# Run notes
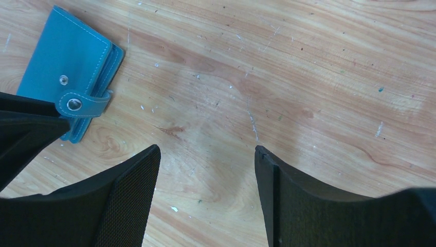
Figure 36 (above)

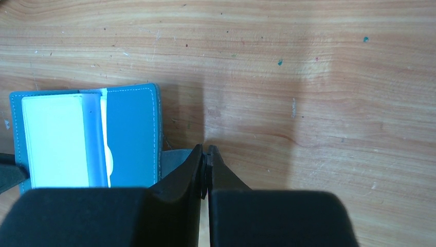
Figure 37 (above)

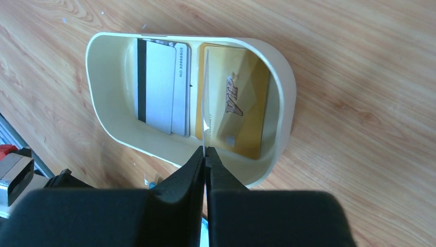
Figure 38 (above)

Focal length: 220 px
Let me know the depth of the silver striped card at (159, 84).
Approx. 8 in.
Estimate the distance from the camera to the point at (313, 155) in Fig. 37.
Approx. 5 in.
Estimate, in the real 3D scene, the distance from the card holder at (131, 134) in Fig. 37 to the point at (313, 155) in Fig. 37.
Approx. 5 in.
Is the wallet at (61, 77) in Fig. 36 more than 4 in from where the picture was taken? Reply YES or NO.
YES.
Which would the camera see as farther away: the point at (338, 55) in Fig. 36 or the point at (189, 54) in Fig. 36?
The point at (189, 54) in Fig. 36.
